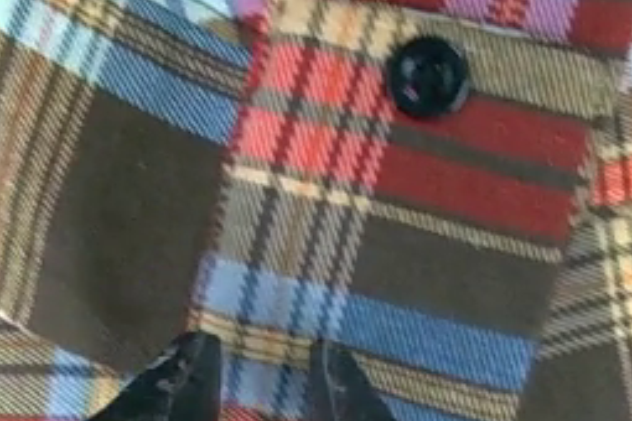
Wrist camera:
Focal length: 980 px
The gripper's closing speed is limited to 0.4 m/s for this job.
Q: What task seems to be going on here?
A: The gripper seems to be reaching toward the cloth, perhaps to handle it or pick something up from it.
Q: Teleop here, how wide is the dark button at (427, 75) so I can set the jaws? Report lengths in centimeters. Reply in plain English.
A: That'd be about 1.3 cm.
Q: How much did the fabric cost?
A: Can't tell from the photo.
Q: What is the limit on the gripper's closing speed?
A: The closing speed is limited to 0.4 m/s.
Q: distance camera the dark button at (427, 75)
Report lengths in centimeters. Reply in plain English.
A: 14.6 cm.
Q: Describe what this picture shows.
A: A close-up of multicolored plaid fabric with a round, dark button on it, and the dark tips of a gripper reaching in from the bottom edge.
